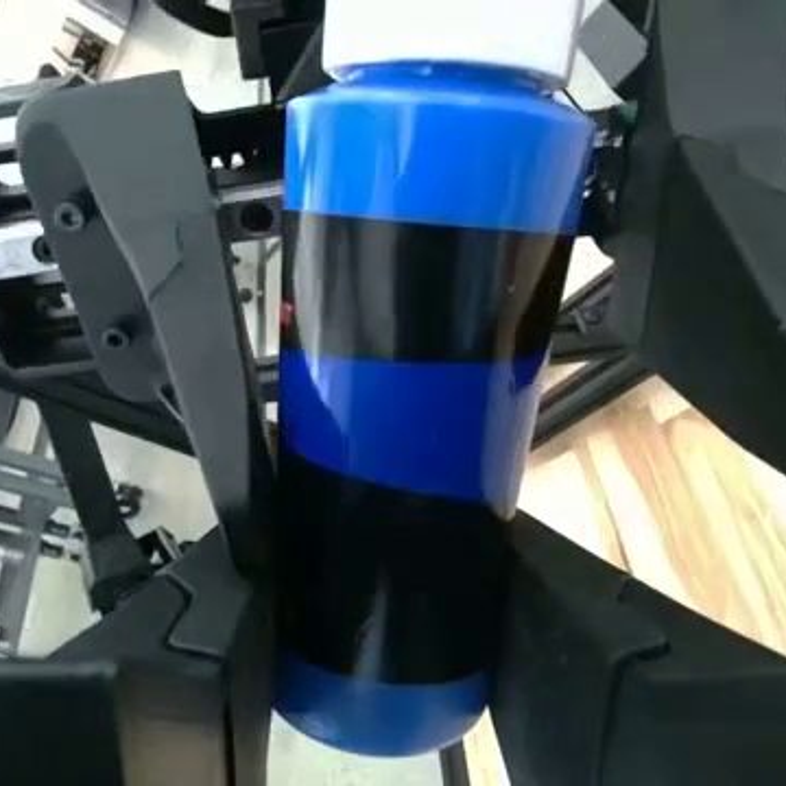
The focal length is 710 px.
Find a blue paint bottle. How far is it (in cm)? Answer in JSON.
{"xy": [439, 149], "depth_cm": 7.1}
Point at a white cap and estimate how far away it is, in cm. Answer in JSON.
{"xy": [511, 33], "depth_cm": 7.1}
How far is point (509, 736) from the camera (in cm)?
8.6
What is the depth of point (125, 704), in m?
0.039
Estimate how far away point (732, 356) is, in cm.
8.1
